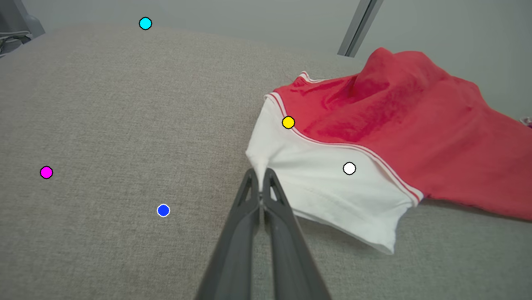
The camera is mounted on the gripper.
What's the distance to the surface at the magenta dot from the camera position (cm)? Roughly 14.9 centimetres.
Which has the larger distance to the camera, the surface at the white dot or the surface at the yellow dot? The surface at the yellow dot.
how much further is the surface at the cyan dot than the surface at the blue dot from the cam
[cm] Roughly 41.3 centimetres.
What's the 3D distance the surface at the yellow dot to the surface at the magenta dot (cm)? Roughly 19.4 centimetres.
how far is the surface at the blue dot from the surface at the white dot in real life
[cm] Roughly 13.9 centimetres.
